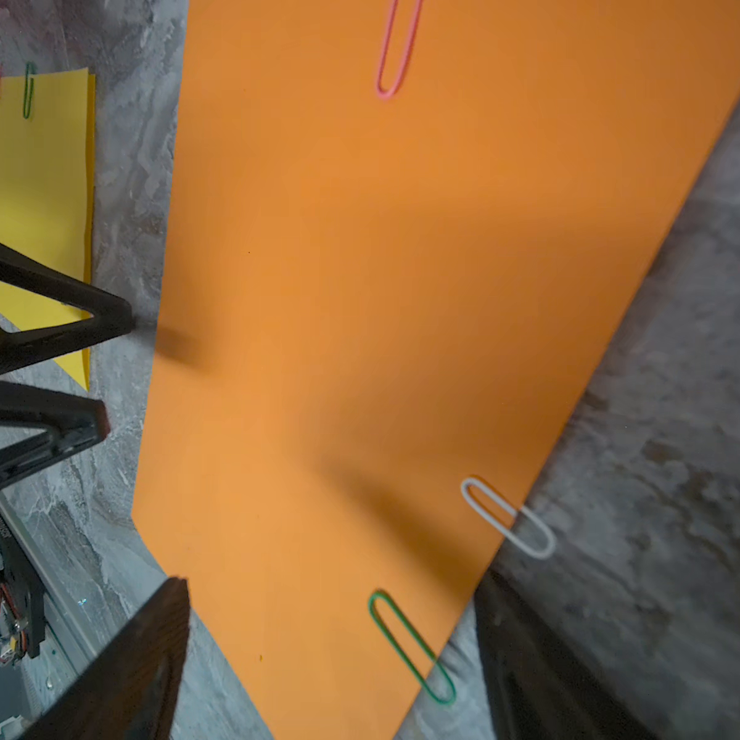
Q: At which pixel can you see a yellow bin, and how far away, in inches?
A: yellow bin not visible
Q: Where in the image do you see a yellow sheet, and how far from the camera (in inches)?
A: (33, 179), 9.7 inches
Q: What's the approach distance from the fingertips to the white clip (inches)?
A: around 0.2 inches
